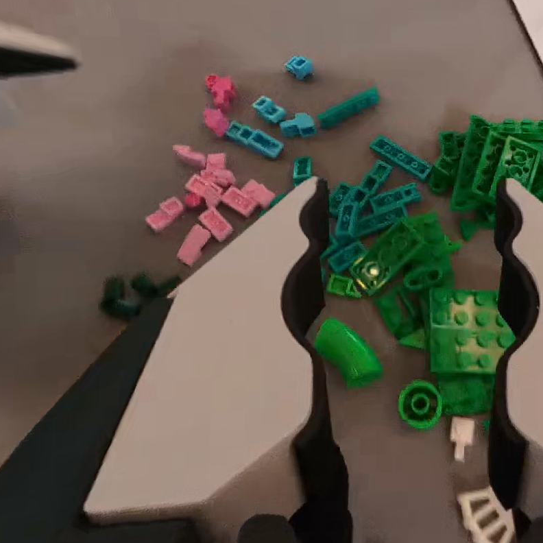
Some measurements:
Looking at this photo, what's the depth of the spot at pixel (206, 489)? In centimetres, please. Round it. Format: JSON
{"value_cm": 7}
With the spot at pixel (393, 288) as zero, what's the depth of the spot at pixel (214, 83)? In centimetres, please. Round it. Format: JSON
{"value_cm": 7}
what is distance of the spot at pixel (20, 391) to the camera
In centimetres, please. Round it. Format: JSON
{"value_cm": 26}
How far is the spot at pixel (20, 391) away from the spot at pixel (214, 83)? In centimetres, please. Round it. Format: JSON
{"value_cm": 16}
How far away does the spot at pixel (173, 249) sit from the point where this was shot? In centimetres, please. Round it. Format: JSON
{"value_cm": 27}
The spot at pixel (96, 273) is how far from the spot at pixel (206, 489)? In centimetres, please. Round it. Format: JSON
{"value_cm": 22}
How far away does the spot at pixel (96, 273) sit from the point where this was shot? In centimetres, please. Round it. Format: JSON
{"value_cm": 28}
